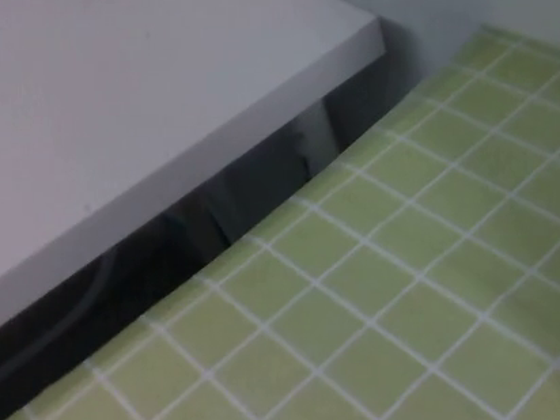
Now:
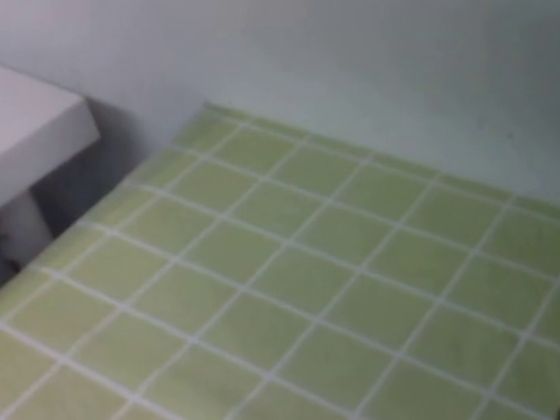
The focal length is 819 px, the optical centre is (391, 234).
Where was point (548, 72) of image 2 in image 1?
out of view
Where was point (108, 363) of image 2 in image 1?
[398, 247]
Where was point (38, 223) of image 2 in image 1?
[326, 127]
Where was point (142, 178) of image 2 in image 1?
[425, 92]
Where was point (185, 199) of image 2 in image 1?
[462, 113]
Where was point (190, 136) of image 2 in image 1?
[467, 56]
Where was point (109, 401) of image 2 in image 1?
[400, 277]
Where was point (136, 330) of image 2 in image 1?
[421, 223]
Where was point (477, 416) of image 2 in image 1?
out of view
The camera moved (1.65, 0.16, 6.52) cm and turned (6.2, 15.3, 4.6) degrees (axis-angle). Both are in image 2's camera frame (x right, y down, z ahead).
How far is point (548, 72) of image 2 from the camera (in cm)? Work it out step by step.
In image 1: out of view, so can't triangulate
Estimated depth: about 41.0 cm
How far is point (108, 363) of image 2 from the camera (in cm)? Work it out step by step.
In image 1: (398, 247)
Lens distortion: small
With the camera's turn undone = (398, 247) rotated by (-6.2, -15.3, -4.6) degrees = (178, 347)
Disparity in x = 178 - 108 = 70 px
Pixels from centre = 178 - 391 = -213 px
Depth = (focal length * move right - pixels from centre * move ahead) / disparity = (819 * 1.65 - (-213) * 6.52) / 70 = (1351.35 - (-1388.76)) / 70 = 2740.11 / 70 = 39.1 cm
